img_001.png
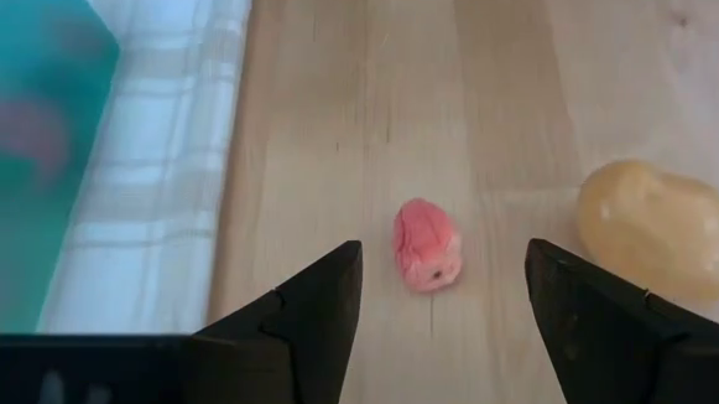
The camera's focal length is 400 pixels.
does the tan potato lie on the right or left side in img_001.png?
right
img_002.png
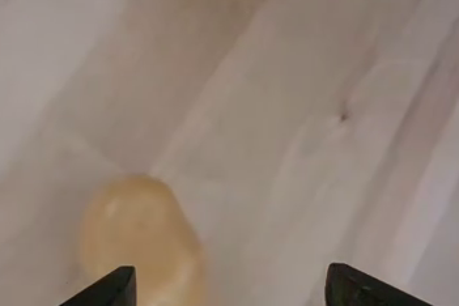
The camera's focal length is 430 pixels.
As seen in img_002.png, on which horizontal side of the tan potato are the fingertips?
right
